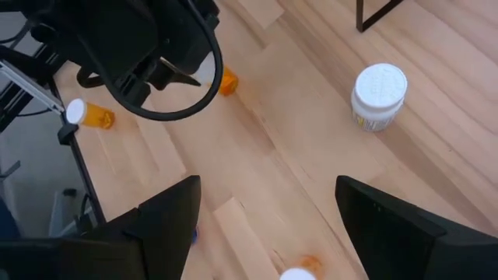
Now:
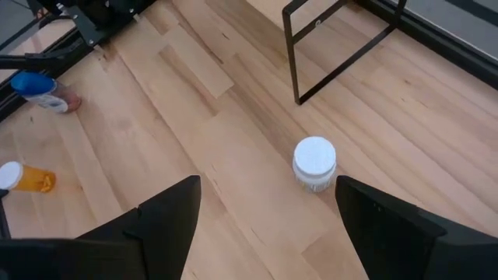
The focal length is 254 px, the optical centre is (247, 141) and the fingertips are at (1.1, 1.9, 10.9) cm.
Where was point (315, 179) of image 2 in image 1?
[378, 114]
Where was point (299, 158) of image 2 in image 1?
[362, 89]
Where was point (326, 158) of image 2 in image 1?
[394, 88]
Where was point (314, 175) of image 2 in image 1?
[378, 108]
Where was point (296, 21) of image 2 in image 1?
out of view
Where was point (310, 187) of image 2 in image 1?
[369, 124]
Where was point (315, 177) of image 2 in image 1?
[378, 111]
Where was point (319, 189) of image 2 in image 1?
[379, 127]
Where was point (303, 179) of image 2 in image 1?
[363, 114]
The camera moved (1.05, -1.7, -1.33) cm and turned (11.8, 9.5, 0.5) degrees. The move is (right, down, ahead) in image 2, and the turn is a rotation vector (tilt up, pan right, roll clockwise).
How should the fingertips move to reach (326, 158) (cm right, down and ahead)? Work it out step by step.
Same point in image 1: (394, 88)
Lens distortion: small
Without the rotation = (394, 88) rotated by (-11.8, -9.5, -0.5) degrees = (340, 142)
Shift in y = 142 - 158 = -16 px
Pixels from centre = 142 - 141 = 1 px
Depth = (focal length * move down - pixels from centre * move ahead) / shift = (254 * (-1.7) - 1 * (-1.33)) / (-16) = (-431.8 - (-1.33)) / (-16) = -430.47 / (-16) = 26.9 cm
Right of the camera = (x - centre x) * depth / focal length = (326 - 247) * 26.9 / 254 = 8.4 cm
Down from the camera = (y - centre y) * depth / focal length = (158 - 141) * 26.9 / 254 = 1.8 cm
Offset = (right, down, depth) - fingertips = (8.4, 1.8, 26.9) - (1.1, 1.9, 10.9) = (7.3, -0.1, 16.0) cm
Would the fingertips close on that exact spot? no
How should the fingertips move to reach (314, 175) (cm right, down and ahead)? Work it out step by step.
Same point in image 1: (378, 108)
Lens distortion: small
Without the rotation = (378, 108) rotated by (-11.8, -9.5, -0.5) degrees = (328, 160)
Shift in y = 160 - 175 = -15 px
Pixels from centre = 160 - 141 = 19 px
Depth = (focal length * move down - pixels from centre * move ahead) / shift = (254 * (-1.7) - 19 * (-1.33)) / (-15) = (-431.8 - (-25.27)) / (-15) = -406.53 / (-15) = 27.1 cm
Right of the camera = (x - centre x) * depth / focal length = (314 - 247) * 27.1 / 254 = 7.1 cm
Down from the camera = (y - centre y) * depth / focal length = (175 - 141) * 27.1 / 254 = 3.6 cm
Offset = (right, down, depth) - fingertips = (7.1, 3.6, 27.1) - (1.1, 1.9, 10.9) = (6.0, 1.7, 16.2) cm
Would the fingertips close on that exact spot? no
